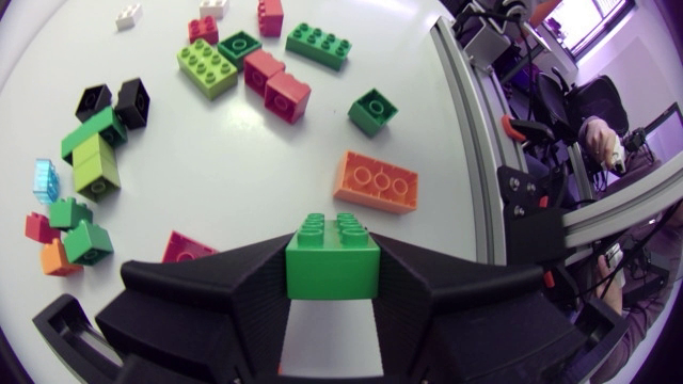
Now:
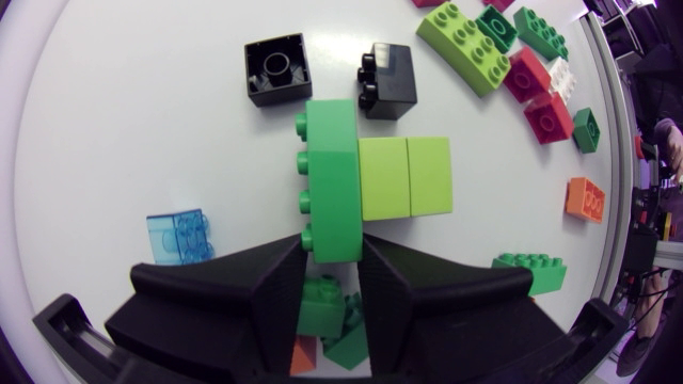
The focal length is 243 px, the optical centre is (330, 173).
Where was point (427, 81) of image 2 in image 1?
[173, 99]
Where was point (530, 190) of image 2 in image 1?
[262, 169]
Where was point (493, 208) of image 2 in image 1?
[207, 182]
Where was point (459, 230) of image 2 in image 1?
[171, 197]
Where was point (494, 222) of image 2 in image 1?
[208, 194]
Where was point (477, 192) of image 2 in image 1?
[190, 168]
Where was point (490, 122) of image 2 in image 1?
[216, 116]
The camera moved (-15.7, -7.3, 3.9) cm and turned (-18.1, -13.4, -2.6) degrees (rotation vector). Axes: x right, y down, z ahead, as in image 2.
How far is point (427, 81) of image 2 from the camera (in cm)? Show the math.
Match in image 1: (173, 99)
Lens distortion: too large to triangulate
Depth ≈ 13.5 cm
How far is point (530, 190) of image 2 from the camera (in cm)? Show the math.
Match in image 1: (262, 169)
Lens distortion: too large to triangulate
Depth ≈ 13.5 cm
